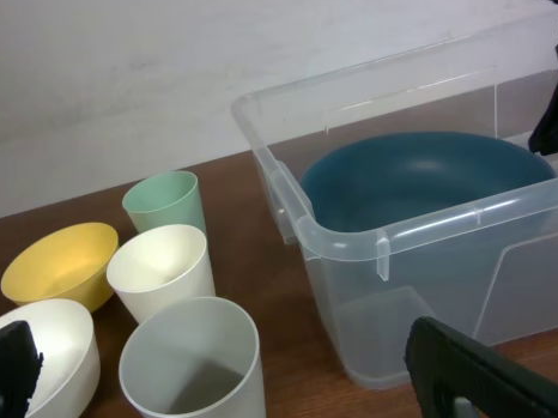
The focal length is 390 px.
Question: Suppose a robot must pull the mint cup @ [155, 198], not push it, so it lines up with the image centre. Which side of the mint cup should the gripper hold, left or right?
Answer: right

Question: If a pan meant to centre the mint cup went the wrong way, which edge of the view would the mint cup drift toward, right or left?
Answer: left

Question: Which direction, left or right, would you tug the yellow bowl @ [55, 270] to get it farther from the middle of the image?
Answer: left

